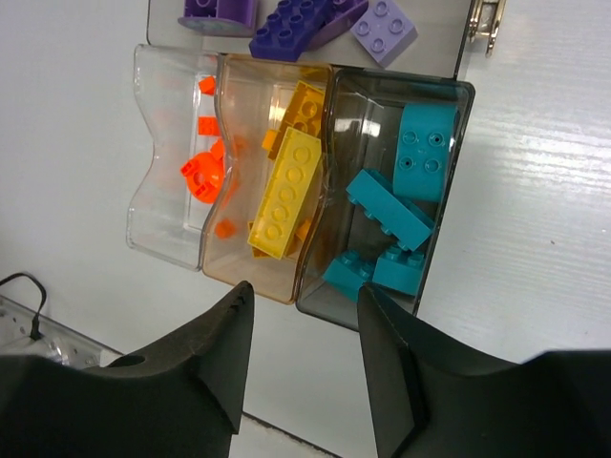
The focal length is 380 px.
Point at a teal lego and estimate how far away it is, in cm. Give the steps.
Pixel: (427, 124)
Opposite edges: (416, 199), (430, 104)
Apparent size = √((430 − 416)² + (199 − 104)²) = 96 px
Physical size ≈ 6.0 cm
Distance = focal length × physical size / apparent size = 380 × 6.0 / 96 = 23.8 cm
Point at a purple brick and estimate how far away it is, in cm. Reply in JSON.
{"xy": [385, 31], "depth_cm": 24.7}
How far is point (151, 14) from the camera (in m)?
0.272
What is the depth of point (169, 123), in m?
0.322
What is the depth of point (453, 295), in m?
0.279
